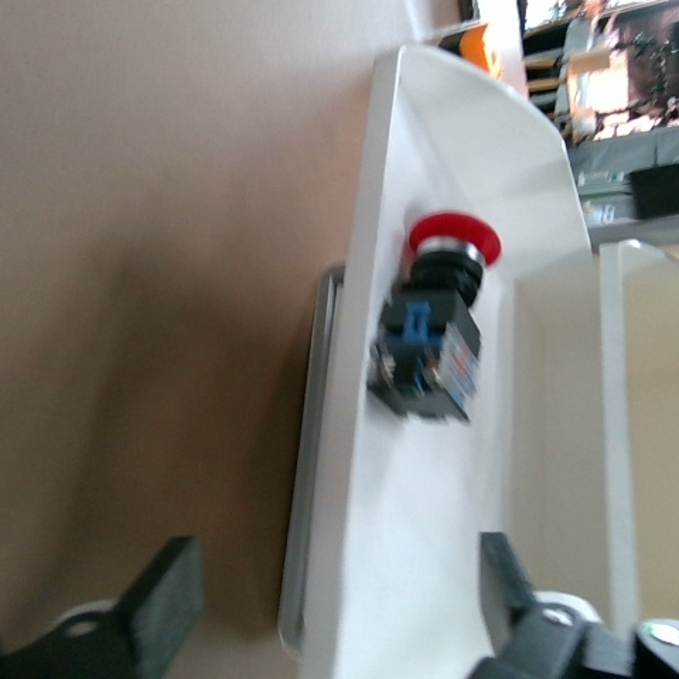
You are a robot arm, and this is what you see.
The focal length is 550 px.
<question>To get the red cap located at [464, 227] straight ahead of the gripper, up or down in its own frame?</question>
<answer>Shift up.</answer>
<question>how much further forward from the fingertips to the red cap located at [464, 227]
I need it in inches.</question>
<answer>About 3.1 inches along the axis.</answer>
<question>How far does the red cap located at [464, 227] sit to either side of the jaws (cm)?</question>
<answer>Should be 4.8 centimeters to the right.</answer>
